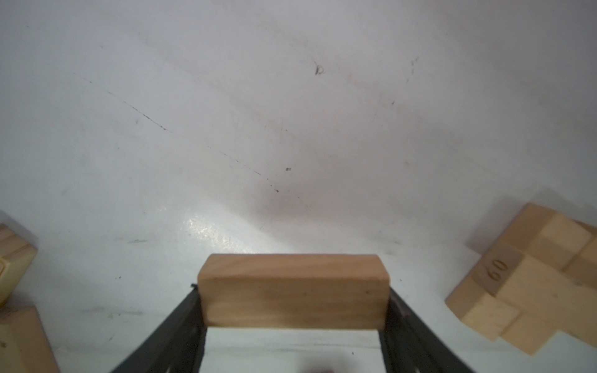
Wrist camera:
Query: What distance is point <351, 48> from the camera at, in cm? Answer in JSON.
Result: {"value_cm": 10.8}
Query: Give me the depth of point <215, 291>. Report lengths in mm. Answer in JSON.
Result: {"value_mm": 82}
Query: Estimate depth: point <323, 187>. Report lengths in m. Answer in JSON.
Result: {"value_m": 0.123}
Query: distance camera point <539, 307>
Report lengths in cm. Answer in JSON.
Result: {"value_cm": 10.0}
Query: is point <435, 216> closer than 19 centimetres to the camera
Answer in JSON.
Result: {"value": true}
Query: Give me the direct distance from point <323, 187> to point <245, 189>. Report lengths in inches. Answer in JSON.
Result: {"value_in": 1.8}
